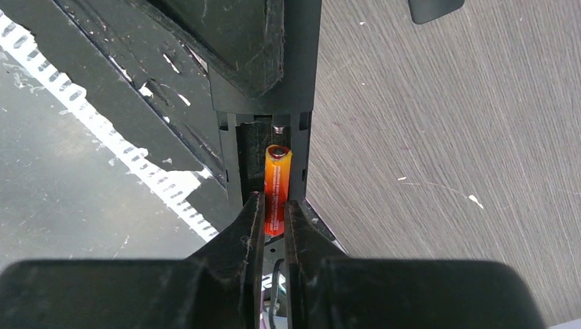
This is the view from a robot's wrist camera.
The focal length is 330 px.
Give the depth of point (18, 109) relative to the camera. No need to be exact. Approx. 12 inches
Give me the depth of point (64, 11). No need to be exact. Approx. 10 inches
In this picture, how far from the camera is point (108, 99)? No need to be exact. Approx. 11 inches
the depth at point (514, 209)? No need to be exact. Approx. 14 inches
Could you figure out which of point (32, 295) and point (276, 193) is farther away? Point (276, 193)
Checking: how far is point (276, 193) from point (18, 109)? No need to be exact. Approx. 12 inches
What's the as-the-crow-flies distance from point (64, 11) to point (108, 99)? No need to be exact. Approx. 3 inches
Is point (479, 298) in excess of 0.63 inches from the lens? Yes
